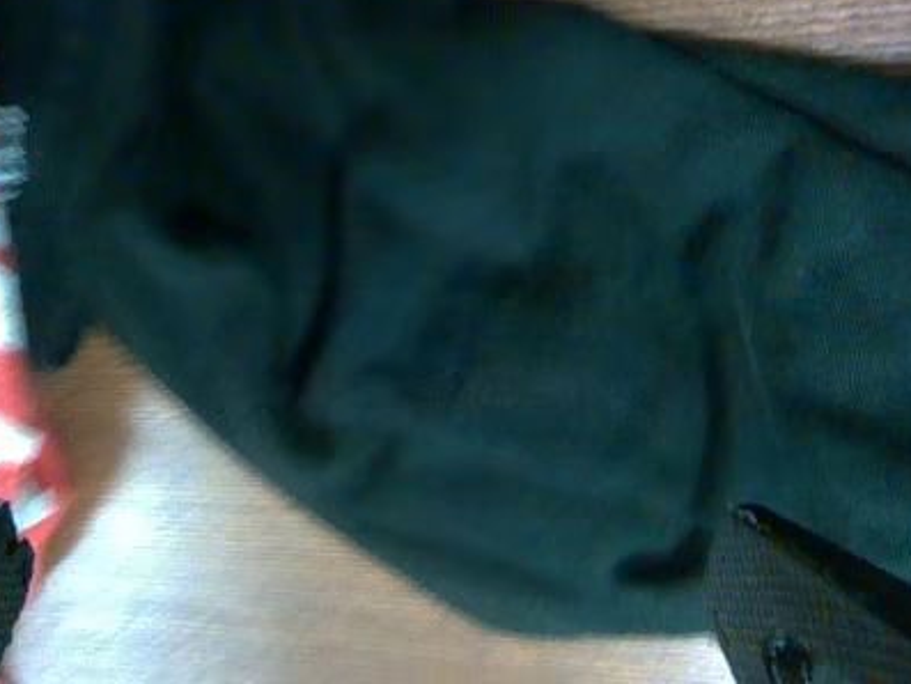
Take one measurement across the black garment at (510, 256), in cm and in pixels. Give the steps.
Actual span ≈ 14.8 cm
Endpoints: (406, 572), (591, 15)
Apparent span = √((591 − 406)² + (572 − 15)²) = 587 px
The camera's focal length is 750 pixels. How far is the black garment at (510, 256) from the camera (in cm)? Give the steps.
Depth = focal length × actual span ÷ apparent span = 750 × 14.8 ÷ 587 = 18.9 cm
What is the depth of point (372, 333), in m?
0.184
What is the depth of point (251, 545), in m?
0.226
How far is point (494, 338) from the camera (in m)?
0.180
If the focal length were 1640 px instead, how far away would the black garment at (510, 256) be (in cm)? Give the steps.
Depth = focal length × actual span ÷ apparent span = 1640 × 14.8 ÷ 587 = 41.3 cm
